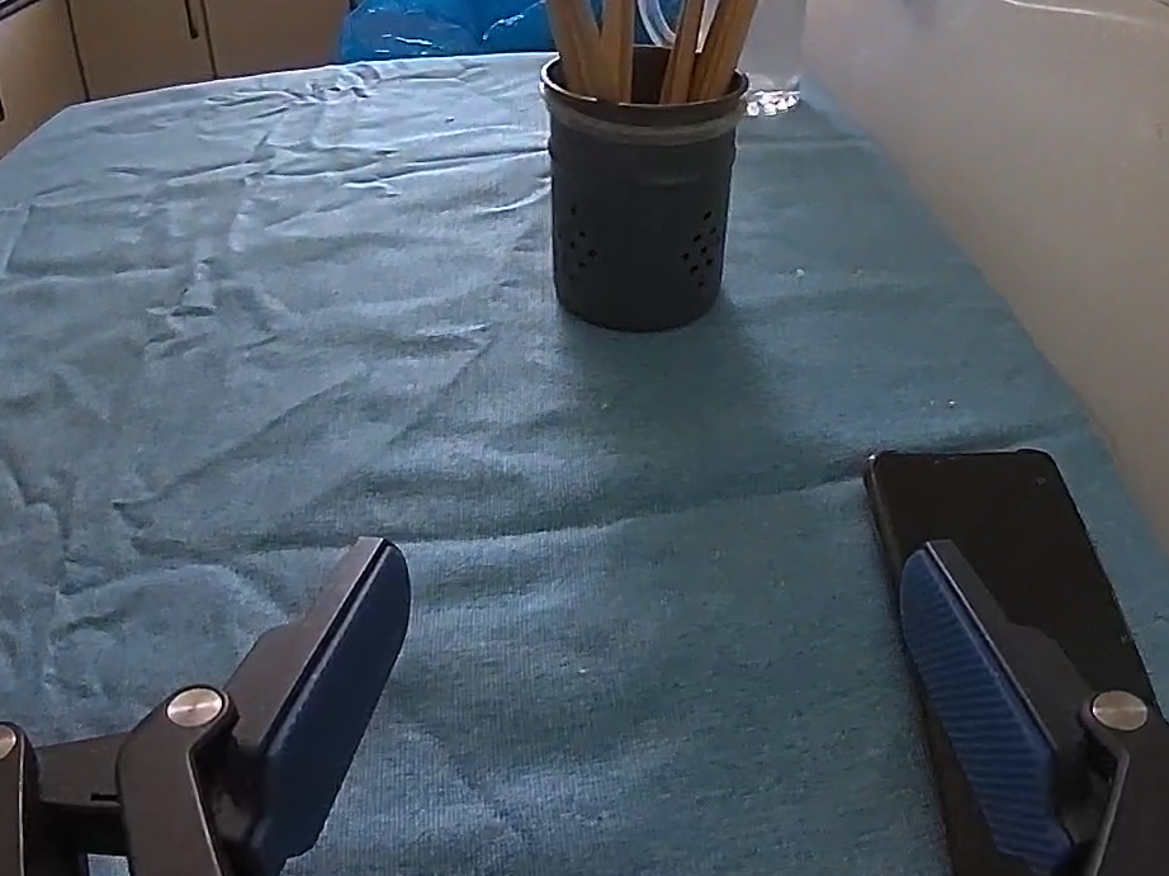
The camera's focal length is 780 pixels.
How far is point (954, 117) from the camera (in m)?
0.593
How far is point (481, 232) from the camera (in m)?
0.385
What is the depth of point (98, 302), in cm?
32.5
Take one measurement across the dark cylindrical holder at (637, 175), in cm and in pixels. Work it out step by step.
Real size ≈ 12.2 cm
Edge pixels: (644, 47), (644, 330)
Apparent size = 330 - 47 = 283 px
